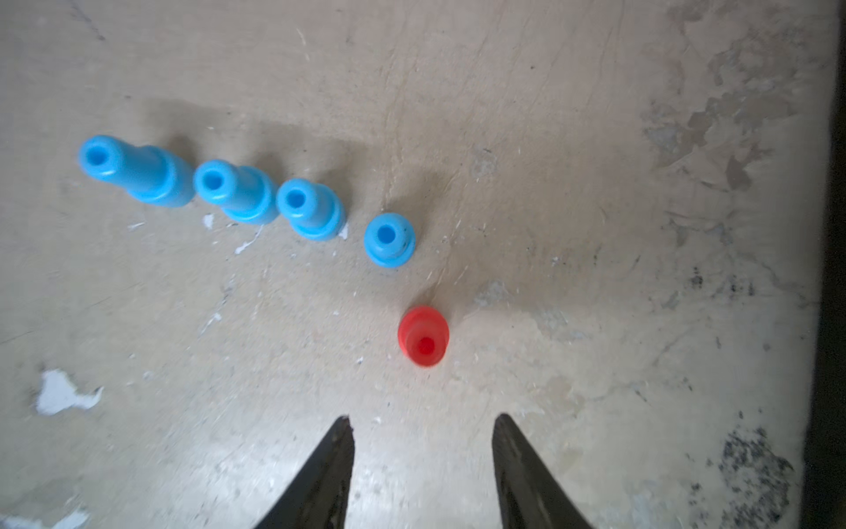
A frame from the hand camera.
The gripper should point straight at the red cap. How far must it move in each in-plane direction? right by 0.001 m and up by 0.007 m
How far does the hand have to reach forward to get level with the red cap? around 0.040 m
